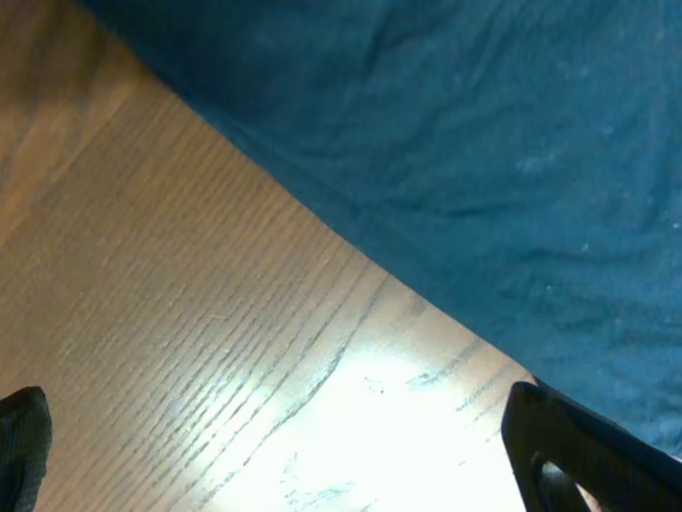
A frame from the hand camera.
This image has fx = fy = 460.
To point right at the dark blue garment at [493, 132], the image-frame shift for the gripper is up.
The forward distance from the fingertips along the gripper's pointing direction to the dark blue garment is 5.6 inches.
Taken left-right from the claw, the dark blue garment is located 3.9 inches to the right.
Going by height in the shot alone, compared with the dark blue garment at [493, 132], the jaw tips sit lower.
